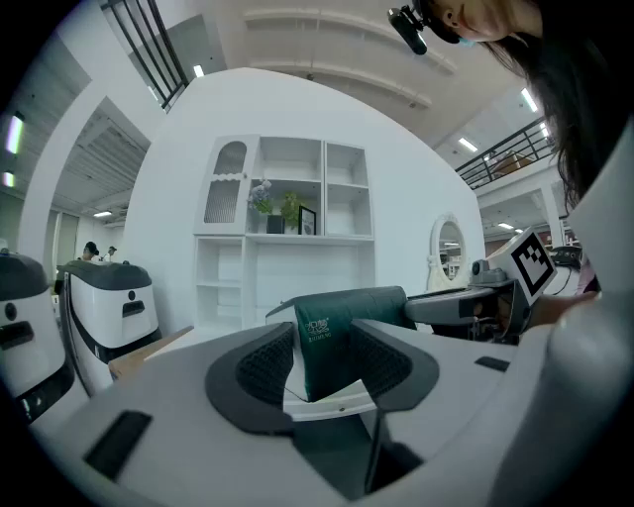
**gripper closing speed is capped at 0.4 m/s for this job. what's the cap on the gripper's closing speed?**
the closing speed is capped at 0.4 m/s.

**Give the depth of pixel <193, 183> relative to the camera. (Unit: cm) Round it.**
92

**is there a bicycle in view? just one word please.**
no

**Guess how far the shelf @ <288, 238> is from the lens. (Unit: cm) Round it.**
77

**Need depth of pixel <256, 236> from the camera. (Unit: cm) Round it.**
72

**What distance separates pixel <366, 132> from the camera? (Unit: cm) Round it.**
114

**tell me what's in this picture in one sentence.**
a wide fisheye view shows gripper jaws around a dark green package, with a white shelving unit, an oval mirror, some robot-like machines and a person leaning in at the top right.

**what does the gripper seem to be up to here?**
it seems to be gripping or reaching for a dark green package on a white surface.

